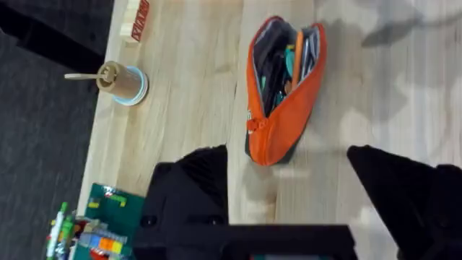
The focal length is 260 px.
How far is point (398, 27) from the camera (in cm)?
41.6
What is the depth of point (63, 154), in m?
1.731
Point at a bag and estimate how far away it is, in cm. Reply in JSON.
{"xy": [287, 51], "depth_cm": 42.0}
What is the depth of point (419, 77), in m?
0.397
